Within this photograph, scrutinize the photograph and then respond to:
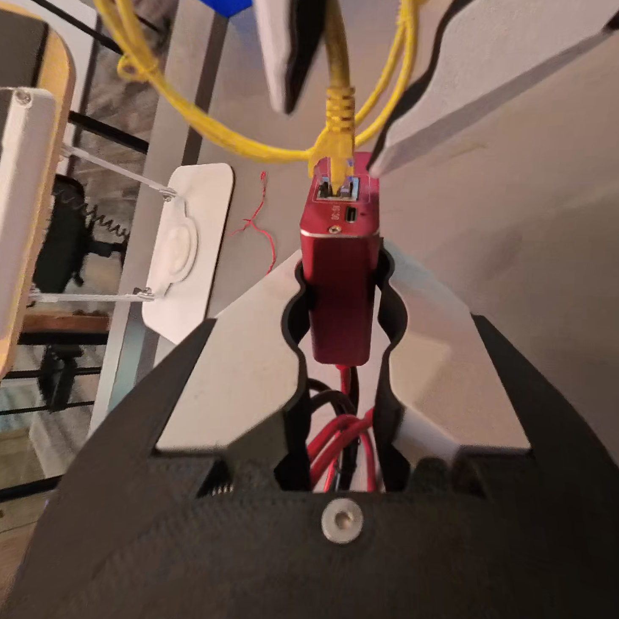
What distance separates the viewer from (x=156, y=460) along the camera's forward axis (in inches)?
2.62

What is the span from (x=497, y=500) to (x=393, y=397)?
0.024 metres

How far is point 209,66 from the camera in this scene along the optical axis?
1.508 ft

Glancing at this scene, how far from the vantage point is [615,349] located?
149 mm

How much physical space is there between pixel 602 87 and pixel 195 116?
0.202 m

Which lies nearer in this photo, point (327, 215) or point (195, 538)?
point (195, 538)

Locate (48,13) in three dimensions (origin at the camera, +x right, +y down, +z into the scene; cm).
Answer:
(-247.2, -288.2, 336.4)

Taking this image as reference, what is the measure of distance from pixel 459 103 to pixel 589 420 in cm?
16.9

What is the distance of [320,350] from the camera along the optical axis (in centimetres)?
13.0

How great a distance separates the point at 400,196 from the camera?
0.778 ft

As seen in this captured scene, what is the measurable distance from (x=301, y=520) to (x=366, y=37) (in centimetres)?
34.5

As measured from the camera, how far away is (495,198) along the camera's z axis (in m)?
0.190

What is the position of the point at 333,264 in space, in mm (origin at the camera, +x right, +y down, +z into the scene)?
(8, -14, 102)

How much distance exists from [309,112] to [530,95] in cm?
19.5

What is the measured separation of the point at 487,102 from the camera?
0.064 m

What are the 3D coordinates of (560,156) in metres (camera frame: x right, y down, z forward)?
(0.139, -0.085, 0.167)

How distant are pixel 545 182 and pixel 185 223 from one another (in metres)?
0.401

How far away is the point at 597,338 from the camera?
0.154 m

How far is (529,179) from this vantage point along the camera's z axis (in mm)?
177
